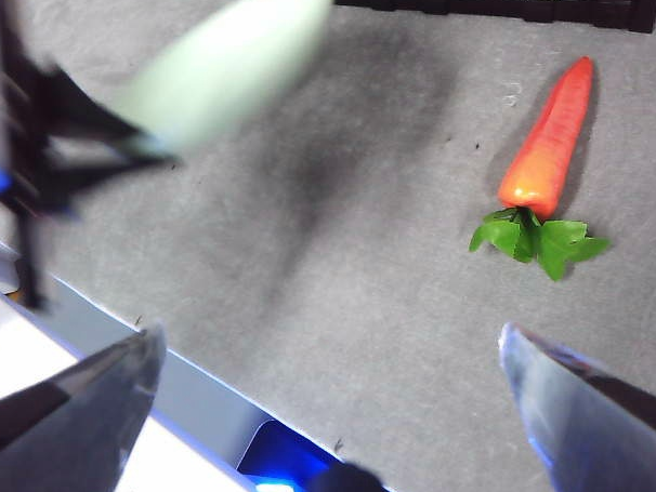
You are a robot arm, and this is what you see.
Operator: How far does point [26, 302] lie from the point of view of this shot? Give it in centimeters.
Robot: I'd estimate 28 centimeters.
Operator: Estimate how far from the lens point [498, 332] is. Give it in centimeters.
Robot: Around 33 centimeters.
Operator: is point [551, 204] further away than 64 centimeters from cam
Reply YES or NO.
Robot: NO
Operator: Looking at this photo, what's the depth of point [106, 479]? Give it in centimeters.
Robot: It's about 10 centimeters away.
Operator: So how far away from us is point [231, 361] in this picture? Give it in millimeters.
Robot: Point [231, 361] sits about 398 millimeters away.
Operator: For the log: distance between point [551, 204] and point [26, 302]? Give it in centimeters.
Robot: It's about 33 centimeters.
